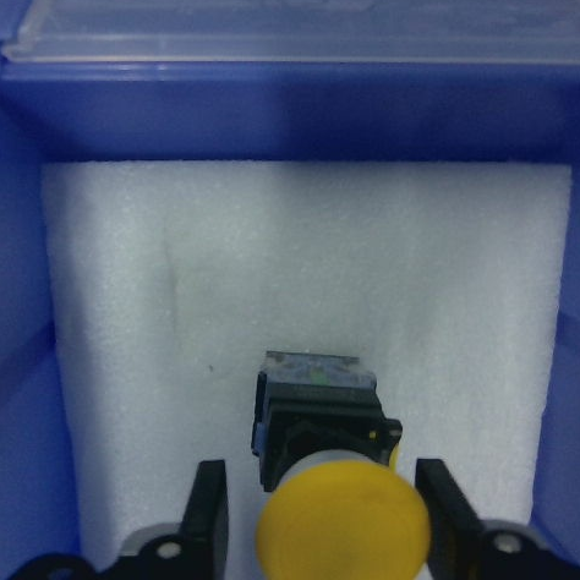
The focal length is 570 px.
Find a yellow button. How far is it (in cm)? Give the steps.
Location: (346, 519)
Opposite edges: (260, 520), (428, 520)
Size in the image = 428 - 260 = 168 px
Actual size ~ 3.6 cm
Depth = focal length * actual size / size in the image = 570 * 3.6 / 168 = 12.2 cm
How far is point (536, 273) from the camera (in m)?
0.19
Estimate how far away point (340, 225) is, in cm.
18.6
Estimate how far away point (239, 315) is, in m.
0.19
